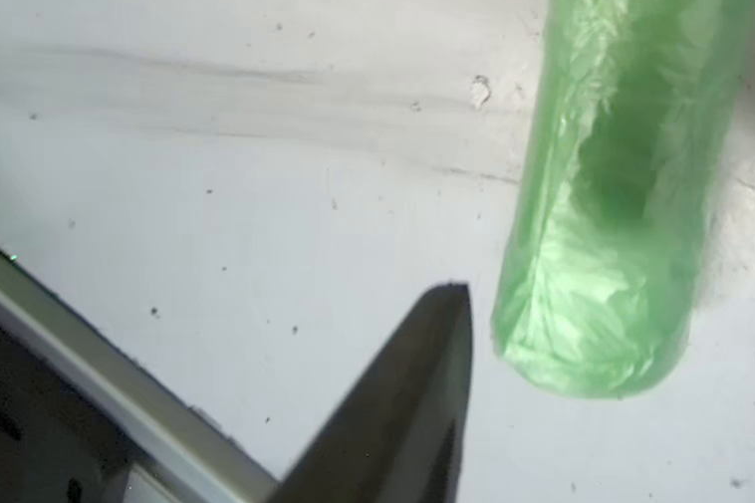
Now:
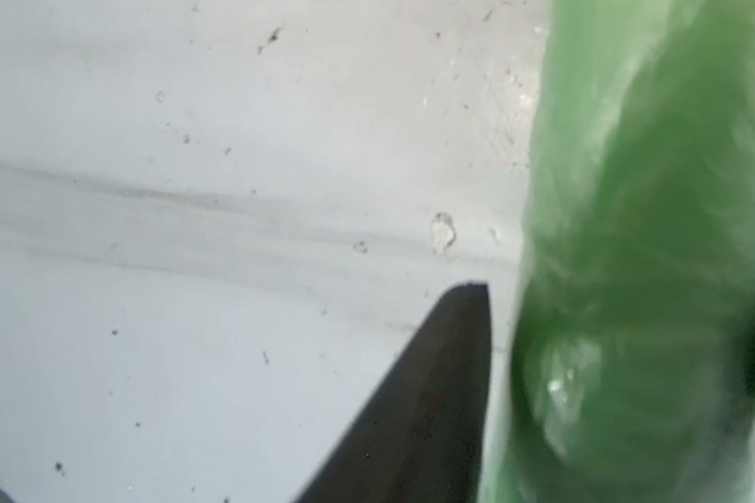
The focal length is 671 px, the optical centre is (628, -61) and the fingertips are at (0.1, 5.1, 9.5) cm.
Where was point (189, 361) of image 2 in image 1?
[270, 211]
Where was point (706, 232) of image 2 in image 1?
[671, 22]
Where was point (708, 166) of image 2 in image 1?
out of view
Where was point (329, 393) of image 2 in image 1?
[383, 230]
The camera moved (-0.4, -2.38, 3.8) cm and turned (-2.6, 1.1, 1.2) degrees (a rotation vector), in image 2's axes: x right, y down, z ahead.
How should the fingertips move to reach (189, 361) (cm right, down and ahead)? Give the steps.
In image 1: (270, 211)
Lens distortion: small
Corrected for the turn = (270, 211) rotated by (2.6, -1.1, -1.2) degrees = (265, 186)
Disparity in y = 186 - 361 = -175 px
Pixels from centre = 186 - (-61) = 247 px
Depth = (focal length * move down - pixels from centre * move ahead) / disparity = (671 * (-2.38) - 247 * 3.8) / (-175) = (-1596.98 - 938.6) / (-175) = -2535.58 / (-175) = 14.5 cm
Right of the camera ~ -9.5 cm
Down from the camera ~ 8.5 cm
From the fingertips = (right, down, depth) - fingertips = (-9.5, 8.5, 14.5) - (0.1, 5.1, 9.5) = (-9.6, 3.4, 5.0) cm
Would the fingertips close on that exact spot? no
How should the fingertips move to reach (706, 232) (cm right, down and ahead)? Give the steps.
In image 1: (671, 22)
Lens distortion: small
Corrected for the turn = (671, 22) rotated by (2.6, -1.1, -1.2) degrees = (659, -10)
Disparity in y = -10 - 232 = -242 px
Pixels from centre = -10 - (-61) = 51 px
Depth = (focal length * move down - pixels from centre * move ahead) / disparity = (671 * (-2.38) - 51 * 3.8) / (-242) = (-1596.98 - 193.8) / (-242) = -1790.78 / (-242) = 7.4 cm
Right of the camera ~ 0.9 cm
Down from the camera ~ 3.0 cm
From the fingertips = (right, down, depth) - fingertips = (0.9, 3.0, 7.4) - (0.1, 5.1, 9.5) = (0.8, -2.1, -2.1) cm
Would the fingertips close on that exact spot? no
